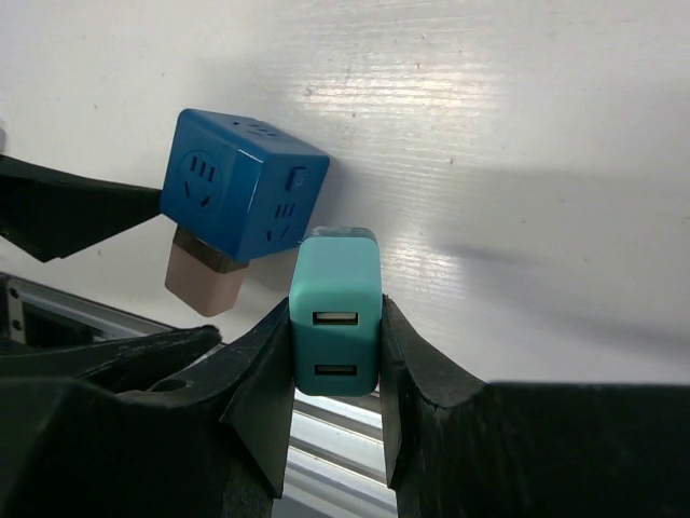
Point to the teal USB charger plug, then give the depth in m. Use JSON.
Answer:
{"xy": [335, 308], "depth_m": 0.115}

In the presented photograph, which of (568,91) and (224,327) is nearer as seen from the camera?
(568,91)

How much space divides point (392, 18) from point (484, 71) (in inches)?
2.18

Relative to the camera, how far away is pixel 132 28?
0.295 meters

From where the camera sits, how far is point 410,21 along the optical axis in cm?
20.8

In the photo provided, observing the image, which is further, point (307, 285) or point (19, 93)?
point (19, 93)

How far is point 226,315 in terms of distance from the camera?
11.92 inches

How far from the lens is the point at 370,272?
12.2 centimetres

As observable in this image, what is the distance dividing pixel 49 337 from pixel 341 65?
1.248ft

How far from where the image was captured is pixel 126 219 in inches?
9.30

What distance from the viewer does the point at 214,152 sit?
0.204m

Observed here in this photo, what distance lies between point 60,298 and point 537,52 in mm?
439

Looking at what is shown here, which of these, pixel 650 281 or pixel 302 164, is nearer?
pixel 650 281

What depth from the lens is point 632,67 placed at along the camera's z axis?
171 mm

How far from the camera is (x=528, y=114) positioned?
19.1cm

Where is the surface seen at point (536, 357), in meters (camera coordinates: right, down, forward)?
(0.091, 0.050, 0.209)

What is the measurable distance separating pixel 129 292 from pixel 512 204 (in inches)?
12.07

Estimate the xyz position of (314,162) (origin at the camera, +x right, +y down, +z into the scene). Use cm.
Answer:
(-2.1, -5.1, 22.7)
